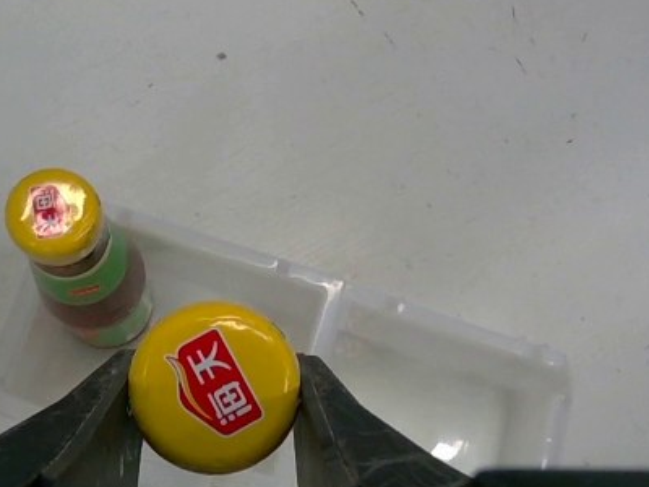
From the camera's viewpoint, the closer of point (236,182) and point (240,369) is point (240,369).
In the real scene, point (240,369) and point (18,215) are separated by 0.131 m, point to point.
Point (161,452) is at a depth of 0.117 m.
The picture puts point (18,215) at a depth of 0.207 m.
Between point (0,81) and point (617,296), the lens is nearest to point (0,81).
